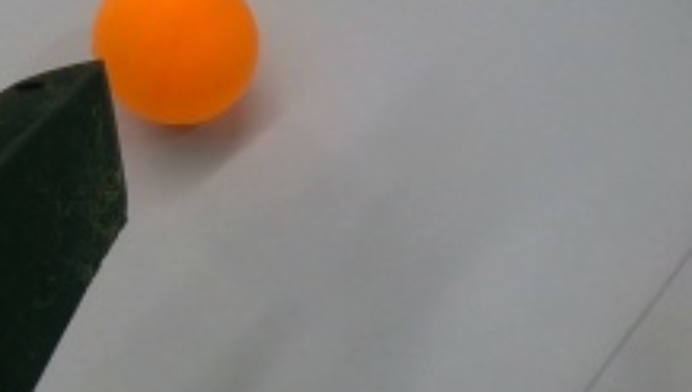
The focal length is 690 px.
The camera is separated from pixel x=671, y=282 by 177mm.
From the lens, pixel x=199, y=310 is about 162mm away.
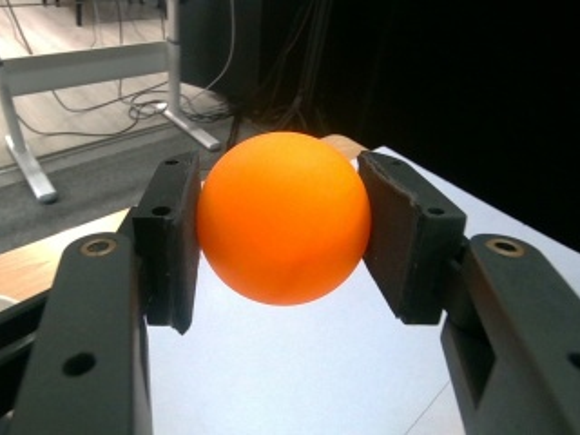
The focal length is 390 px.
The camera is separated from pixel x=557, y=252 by 570mm.
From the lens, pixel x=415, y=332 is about 416mm away.
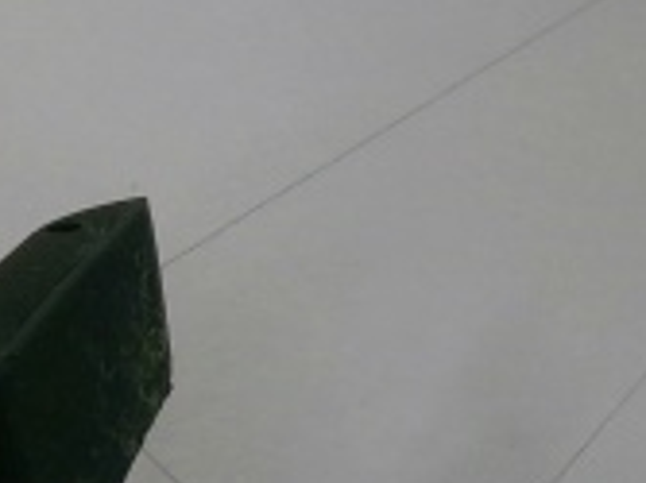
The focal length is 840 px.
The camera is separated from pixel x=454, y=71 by 243mm.
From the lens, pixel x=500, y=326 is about 175mm away.
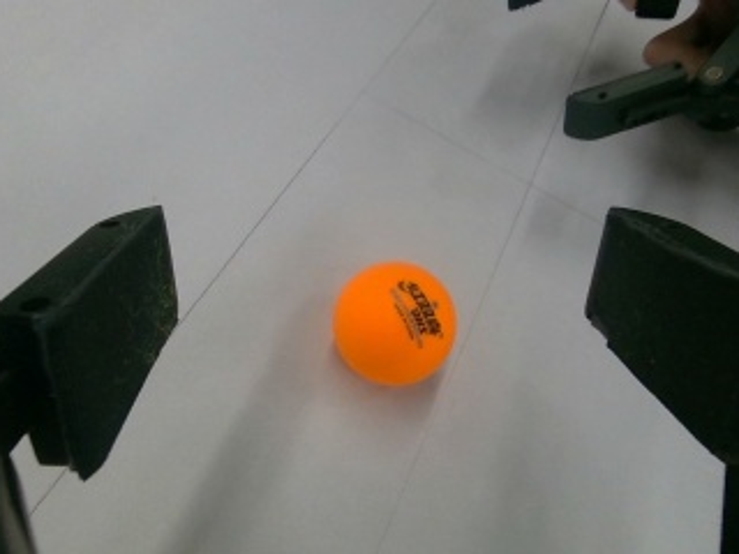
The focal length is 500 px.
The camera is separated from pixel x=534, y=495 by 170mm.
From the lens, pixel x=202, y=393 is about 159mm away.
